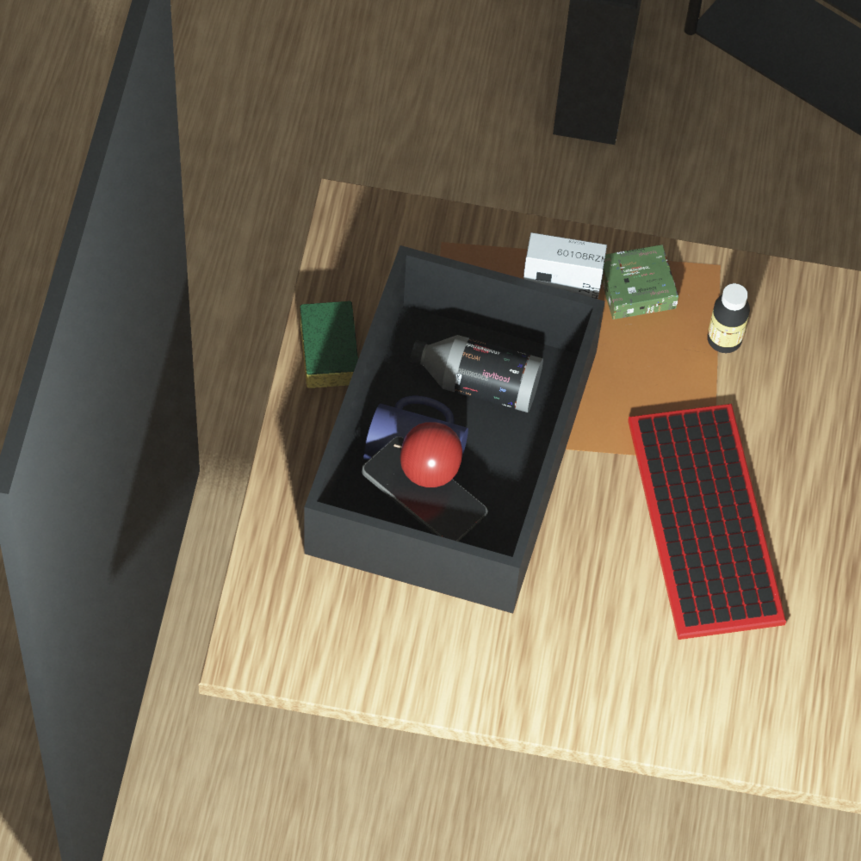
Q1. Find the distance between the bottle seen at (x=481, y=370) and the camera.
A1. 3.61 meters.

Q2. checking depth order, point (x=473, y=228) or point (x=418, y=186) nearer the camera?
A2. Point (x=473, y=228).

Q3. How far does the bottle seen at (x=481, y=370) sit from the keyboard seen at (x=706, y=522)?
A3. 0.33 meters.

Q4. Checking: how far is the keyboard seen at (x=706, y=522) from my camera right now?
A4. 3.57 meters.

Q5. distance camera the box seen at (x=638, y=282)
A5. 3.72 meters.

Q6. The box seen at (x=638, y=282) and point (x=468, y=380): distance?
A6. 0.27 meters.

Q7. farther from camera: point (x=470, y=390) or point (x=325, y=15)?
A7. Point (x=325, y=15).

